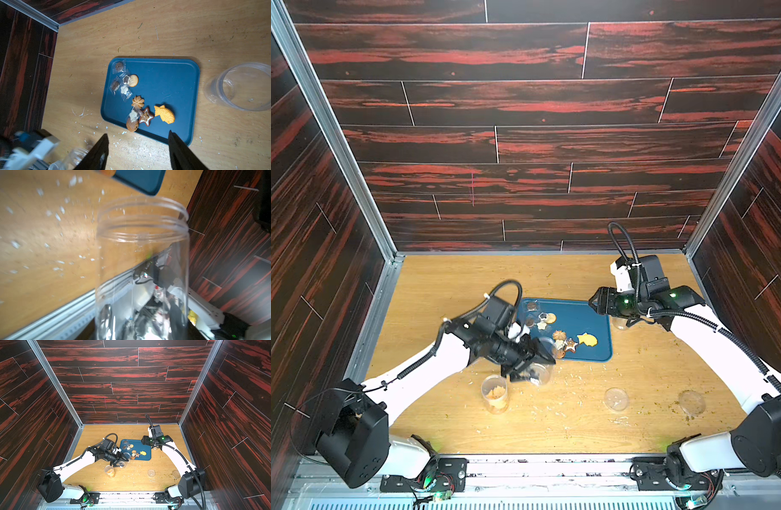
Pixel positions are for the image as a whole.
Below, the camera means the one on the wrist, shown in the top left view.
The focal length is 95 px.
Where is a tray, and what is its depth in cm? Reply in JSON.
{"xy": [168, 82], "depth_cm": 28.1}
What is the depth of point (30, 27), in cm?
53.3
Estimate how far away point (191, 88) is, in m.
0.255
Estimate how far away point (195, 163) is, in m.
0.062
